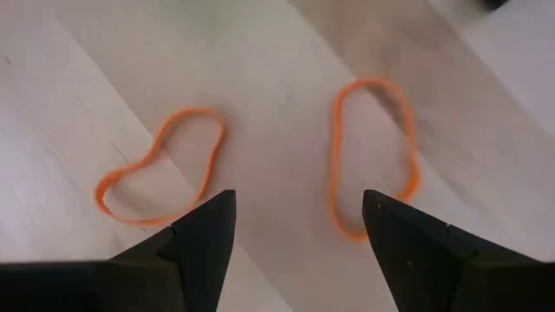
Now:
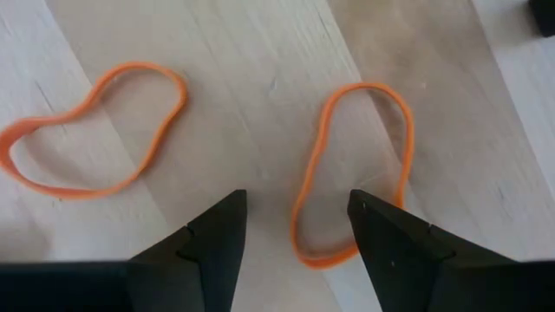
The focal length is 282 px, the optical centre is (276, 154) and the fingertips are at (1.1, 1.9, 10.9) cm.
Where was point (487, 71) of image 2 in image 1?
[457, 48]
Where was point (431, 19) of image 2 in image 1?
[397, 16]
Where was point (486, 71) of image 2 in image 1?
[456, 48]
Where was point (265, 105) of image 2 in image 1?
[286, 118]
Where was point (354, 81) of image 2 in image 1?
[350, 81]
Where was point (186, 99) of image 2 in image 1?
[225, 129]
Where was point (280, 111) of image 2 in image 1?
[298, 120]
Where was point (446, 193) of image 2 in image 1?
[456, 154]
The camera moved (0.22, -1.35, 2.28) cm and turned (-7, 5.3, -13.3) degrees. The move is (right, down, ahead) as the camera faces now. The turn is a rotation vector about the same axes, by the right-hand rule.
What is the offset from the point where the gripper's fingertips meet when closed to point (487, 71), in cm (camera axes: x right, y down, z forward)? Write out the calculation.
Same point in image 1: (457, 48)
Lens distortion: small
With the camera's turn undone = (457, 48) rotated by (7, -5.3, 13.3) degrees = (452, 56)
Parallax in x = 452 - 487 = -35 px
Pixels from centre = 452 - 276 = 176 px
Depth = (focal length * move right - pixels from centre * move ahead) / parallax = (282 * 0.22 - 176 * 2.28) / (-35) = (62.04 - 401.28) / (-35) = -339.24 / (-35) = 9.7 cm
Right of the camera = (x - centre x) * depth / focal length = (487 - 276) * 9.7 / 282 = 7.3 cm
Down from the camera = (y - centre y) * depth / focal length = (71 - 154) * 9.7 / 282 = -2.9 cm
From the fingertips = (right, down, depth) - fingertips = (7.3, -2.9, 9.7) - (1.1, 1.9, 10.9) = (6.2, -4.8, -1.2) cm
Would closing now pinch that exact spot? no
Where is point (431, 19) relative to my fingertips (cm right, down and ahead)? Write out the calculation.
Same point in image 1: (397, 16)
Lens distortion: small
With the camera's turn undone = (397, 16) rotated by (7, -5.3, 13.3) degrees = (407, 8)
Parallax in x = 407 - 431 = -24 px
Pixels from centre = 407 - 276 = 131 px
Depth = (focal length * move right - pixels from centre * move ahead) / parallax = (282 * 0.22 - 131 * 2.28) / (-24) = (62.04 - 298.68) / (-24) = -236.64 / (-24) = 9.9 cm
Right of the camera = (x - centre x) * depth / focal length = (431 - 276) * 9.9 / 282 = 5.4 cm
Down from the camera = (y - centre y) * depth / focal length = (19 - 154) * 9.9 / 282 = -4.7 cm
From the fingertips = (right, down, depth) - fingertips = (5.4, -4.7, 9.9) - (1.1, 1.9, 10.9) = (4.3, -6.6, -1.0) cm
Would closing now pinch that exact spot? no
